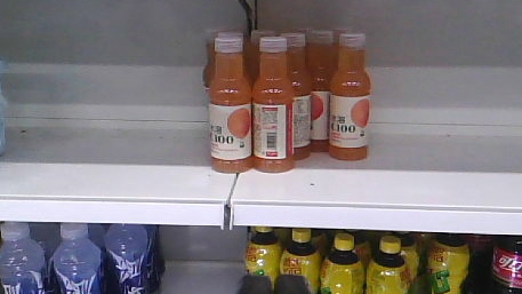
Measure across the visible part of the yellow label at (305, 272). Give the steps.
Real size ≈ 6.2 cm
Edge pixels: (280, 272), (319, 272)
Size in the image = 319 - 280 = 39 px
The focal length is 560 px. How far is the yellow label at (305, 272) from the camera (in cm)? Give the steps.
Distance from the camera = focal length · real size / size in the image = 560 · 6.2 / 39 = 89.0 cm
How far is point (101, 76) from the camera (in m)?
1.05
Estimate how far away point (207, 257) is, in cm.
118.8
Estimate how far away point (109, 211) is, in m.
0.76
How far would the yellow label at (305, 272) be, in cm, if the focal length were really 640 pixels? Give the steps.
Distance from the camera = focal length · real size / size in the image = 640 · 6.2 / 39 = 101.7 cm
